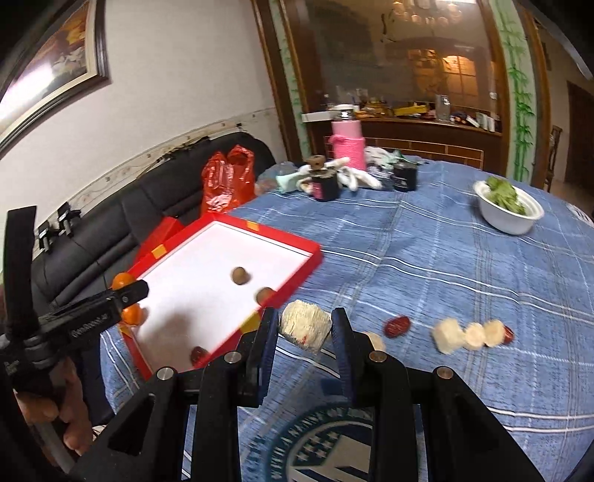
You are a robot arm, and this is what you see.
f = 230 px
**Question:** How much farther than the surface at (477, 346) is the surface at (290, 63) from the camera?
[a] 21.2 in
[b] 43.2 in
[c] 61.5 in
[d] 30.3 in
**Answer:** [b] 43.2 in

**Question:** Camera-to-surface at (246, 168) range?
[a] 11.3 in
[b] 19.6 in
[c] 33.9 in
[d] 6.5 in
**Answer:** [c] 33.9 in

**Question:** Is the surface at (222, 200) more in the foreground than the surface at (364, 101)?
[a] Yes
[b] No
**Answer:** [a] Yes

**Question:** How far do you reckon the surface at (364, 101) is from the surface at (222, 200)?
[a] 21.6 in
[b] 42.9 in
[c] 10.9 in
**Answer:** [b] 42.9 in

